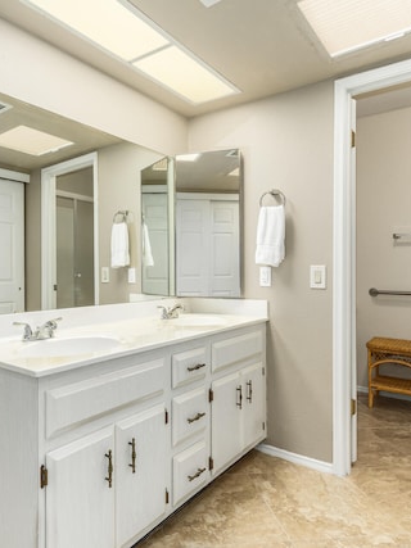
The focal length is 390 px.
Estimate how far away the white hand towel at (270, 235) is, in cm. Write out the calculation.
Edge pixels: (272, 205), (269, 266)
Physical size ≈ 36.0 cm
Apparent size = √((272 − 269)² + (266 − 205)²) = 61 px
Depth = focal length × physical size / apparent size = 390 × 36.0 / 61 = 230.2 cm
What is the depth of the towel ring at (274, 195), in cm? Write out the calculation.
Edge pixels: (259, 198), (286, 197)
Physical size ≈ 16.1 cm
Apparent size = √((286 − 259)² + (198 − 197)²) = 27 px
Depth = focal length × physical size / apparent size = 390 × 16.1 / 27 = 232.6 cm
